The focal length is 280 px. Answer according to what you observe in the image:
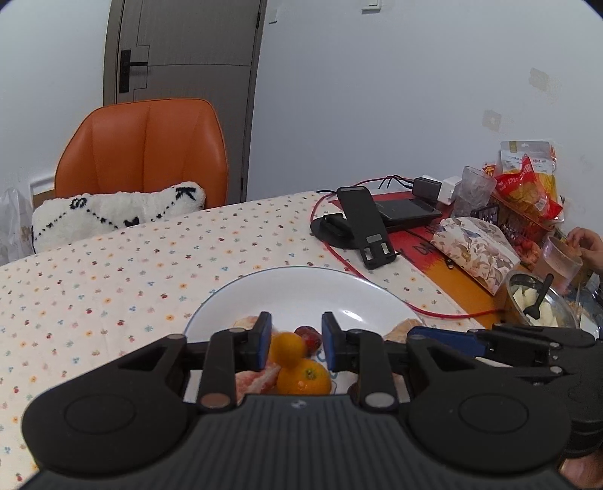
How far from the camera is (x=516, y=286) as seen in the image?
317 mm

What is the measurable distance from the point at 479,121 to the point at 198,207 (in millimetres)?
776

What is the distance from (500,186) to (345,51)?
811 mm

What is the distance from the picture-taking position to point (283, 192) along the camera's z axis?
4.902 feet

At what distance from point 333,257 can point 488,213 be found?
35.8 cm

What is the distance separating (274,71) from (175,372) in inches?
62.15

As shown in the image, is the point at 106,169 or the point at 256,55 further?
the point at 256,55

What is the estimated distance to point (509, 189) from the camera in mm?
484

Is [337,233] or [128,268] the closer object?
[128,268]

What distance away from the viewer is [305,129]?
4.015 feet

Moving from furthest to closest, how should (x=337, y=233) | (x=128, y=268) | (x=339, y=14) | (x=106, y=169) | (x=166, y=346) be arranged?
(x=339, y=14) → (x=106, y=169) → (x=337, y=233) → (x=128, y=268) → (x=166, y=346)

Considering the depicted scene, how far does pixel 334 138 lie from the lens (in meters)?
1.096

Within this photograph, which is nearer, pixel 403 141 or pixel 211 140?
pixel 211 140

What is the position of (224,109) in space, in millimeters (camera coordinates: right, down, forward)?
(-430, -834, 1452)

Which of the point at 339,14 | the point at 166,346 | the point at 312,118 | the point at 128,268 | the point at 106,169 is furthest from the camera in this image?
the point at 312,118

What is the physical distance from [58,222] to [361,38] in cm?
113.6

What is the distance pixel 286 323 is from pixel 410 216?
322 mm

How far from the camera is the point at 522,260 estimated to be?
0.434 meters

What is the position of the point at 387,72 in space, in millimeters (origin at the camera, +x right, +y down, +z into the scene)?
(311, -622, 792)

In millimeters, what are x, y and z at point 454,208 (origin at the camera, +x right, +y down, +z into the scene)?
(327, -91, 520)

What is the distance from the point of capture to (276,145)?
1.441m

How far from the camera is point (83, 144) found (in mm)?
508

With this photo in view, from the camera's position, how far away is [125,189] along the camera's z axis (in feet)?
1.990
